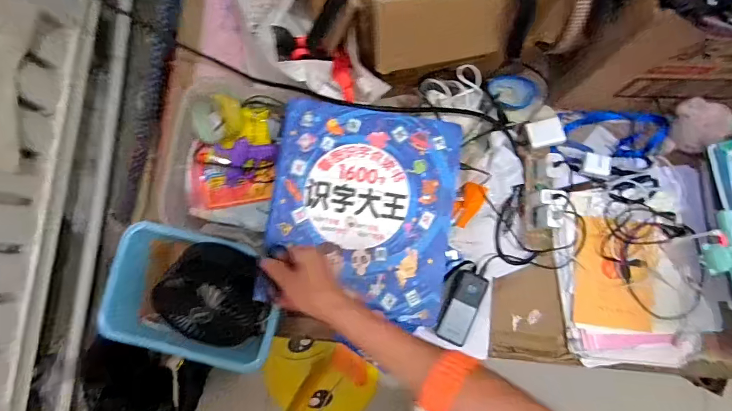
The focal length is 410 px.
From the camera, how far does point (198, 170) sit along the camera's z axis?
77.0 cm

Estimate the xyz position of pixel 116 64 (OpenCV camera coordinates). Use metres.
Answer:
(-0.707, -0.400, 1.162)

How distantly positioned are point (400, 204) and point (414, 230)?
1.78 inches

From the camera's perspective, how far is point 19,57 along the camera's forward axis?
0.81 metres

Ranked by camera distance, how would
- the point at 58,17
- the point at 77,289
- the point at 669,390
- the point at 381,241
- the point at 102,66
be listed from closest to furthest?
the point at 381,241 → the point at 58,17 → the point at 77,289 → the point at 102,66 → the point at 669,390

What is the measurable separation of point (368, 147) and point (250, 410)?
1.42 meters

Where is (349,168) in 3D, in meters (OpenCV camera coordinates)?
(-0.026, -0.057, 0.634)

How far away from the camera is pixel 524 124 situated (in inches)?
32.29

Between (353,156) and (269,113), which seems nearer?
(353,156)

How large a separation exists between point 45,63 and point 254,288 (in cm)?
70.1

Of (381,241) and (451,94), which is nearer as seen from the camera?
(381,241)

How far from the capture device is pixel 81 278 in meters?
1.07

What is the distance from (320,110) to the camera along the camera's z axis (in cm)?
64.3

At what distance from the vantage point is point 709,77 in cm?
67.7

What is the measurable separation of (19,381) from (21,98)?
59.6 cm

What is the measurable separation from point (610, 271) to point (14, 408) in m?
1.25

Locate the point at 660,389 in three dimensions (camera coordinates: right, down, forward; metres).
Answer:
(1.074, 0.672, 1.494)

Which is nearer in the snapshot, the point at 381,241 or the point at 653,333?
the point at 381,241

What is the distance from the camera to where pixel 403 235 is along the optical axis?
626 mm

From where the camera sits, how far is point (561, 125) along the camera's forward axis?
0.81 m

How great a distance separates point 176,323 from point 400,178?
43.3 centimetres

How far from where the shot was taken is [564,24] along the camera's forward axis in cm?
54.5

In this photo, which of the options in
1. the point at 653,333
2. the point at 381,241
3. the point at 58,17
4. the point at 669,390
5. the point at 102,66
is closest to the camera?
the point at 381,241
